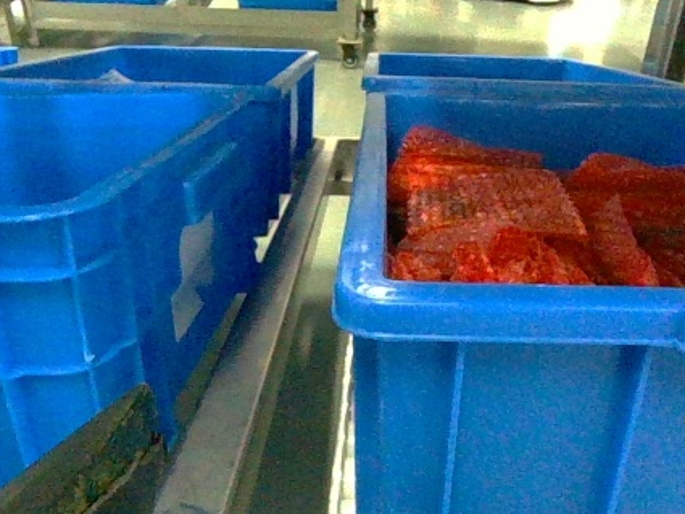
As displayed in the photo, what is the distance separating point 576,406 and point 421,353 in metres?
0.062

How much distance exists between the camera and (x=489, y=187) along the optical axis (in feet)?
1.869

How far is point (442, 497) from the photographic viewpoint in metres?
0.257

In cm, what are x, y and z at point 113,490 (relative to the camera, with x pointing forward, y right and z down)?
(8.3, -2.9, 3.0)

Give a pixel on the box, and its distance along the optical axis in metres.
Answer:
(18, 266), 0.274 metres

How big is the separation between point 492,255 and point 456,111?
26.4cm

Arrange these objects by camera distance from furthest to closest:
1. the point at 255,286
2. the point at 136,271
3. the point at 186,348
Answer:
the point at 255,286
the point at 186,348
the point at 136,271

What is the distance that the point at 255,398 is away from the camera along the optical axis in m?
0.409

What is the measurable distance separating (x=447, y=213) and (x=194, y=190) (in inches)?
9.11

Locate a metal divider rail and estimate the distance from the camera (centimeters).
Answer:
(244, 426), 38.4 centimeters

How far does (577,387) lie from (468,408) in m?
0.040

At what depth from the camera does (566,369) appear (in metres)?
0.227

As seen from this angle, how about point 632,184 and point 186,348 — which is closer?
point 186,348

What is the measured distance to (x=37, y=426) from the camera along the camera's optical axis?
1.016 feet

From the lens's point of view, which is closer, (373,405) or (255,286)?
(373,405)

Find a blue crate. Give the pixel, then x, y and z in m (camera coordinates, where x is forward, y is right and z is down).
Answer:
[597,411], at (0.234, 0.093, 0.057)

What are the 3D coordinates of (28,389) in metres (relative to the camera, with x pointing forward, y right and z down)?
(0.301, -0.143, 0.060)

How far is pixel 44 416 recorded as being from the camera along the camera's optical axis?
1.009 feet

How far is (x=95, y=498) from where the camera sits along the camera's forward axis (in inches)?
3.16

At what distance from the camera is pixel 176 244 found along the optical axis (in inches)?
15.16
